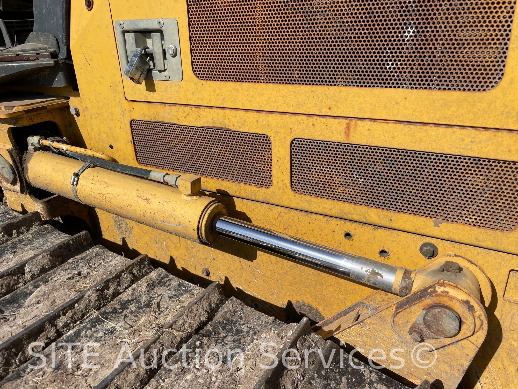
The distance from the camera to the black hydraulic line seen at x=111, y=165 comes out to 108.6 centimetres.
The hose clamp seen at x=76, y=179 is more remote from the camera than the chrome hydraulic rod seen at x=318, y=255 by 19.8 centimetres.
Measured from the camera, the perforated metal grille seen at x=204, y=151 is 105.2 centimetres away.
From the lens, the metal bracket seen at x=155, y=44 is about 99.6 centimetres away.
Measured from the camera, the closer of point x=253, y=191 and point x=443, y=7 is point x=443, y=7.
The distance from the camera to point x=297, y=117 comes out to 92.3 centimetres.
In this image, the depth of the padlock seen at x=138, y=66 is roughly 98.9 centimetres.
